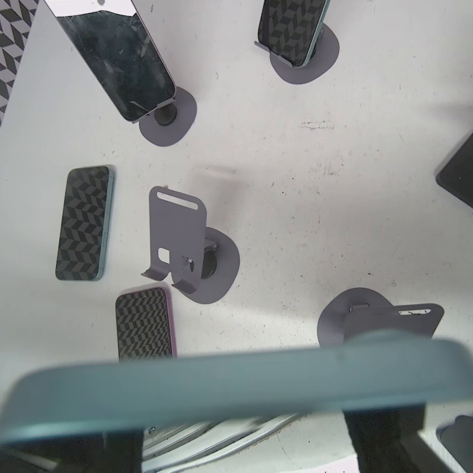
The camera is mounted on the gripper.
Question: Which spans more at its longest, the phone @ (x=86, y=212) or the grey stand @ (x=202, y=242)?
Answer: the phone

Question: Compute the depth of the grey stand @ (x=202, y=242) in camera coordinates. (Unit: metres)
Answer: 0.243 meters

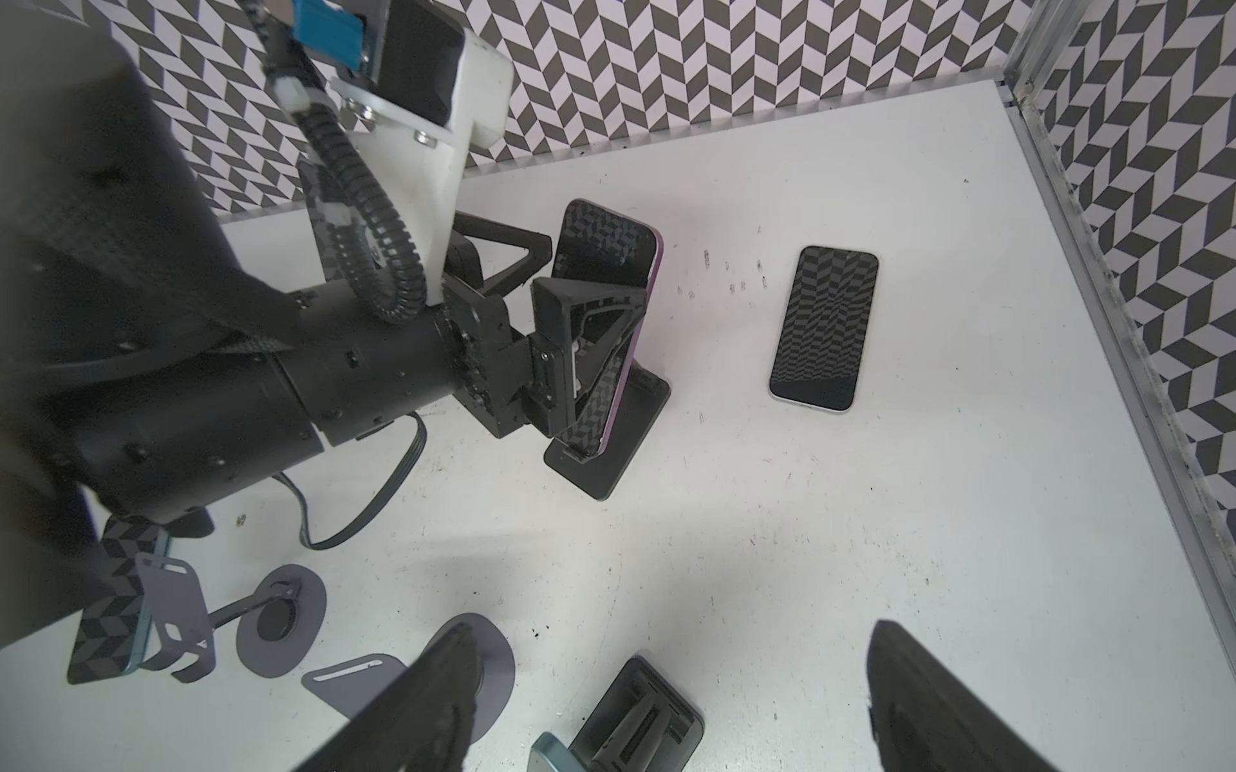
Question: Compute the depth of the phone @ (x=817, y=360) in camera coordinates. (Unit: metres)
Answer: 0.379 meters

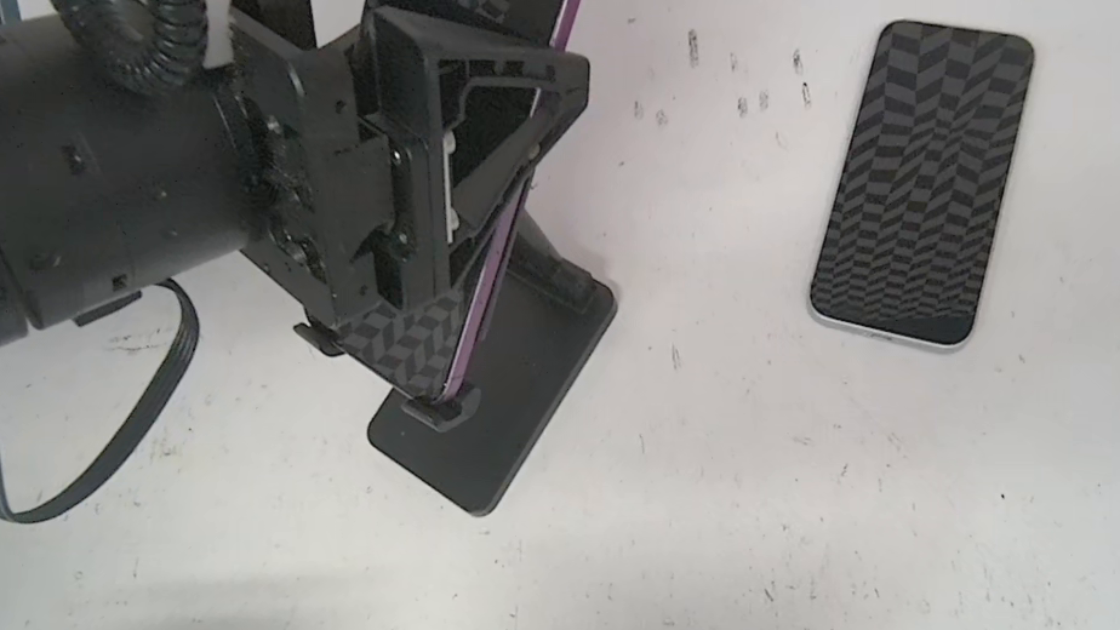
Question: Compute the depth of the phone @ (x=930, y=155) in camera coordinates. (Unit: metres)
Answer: 0.376 meters

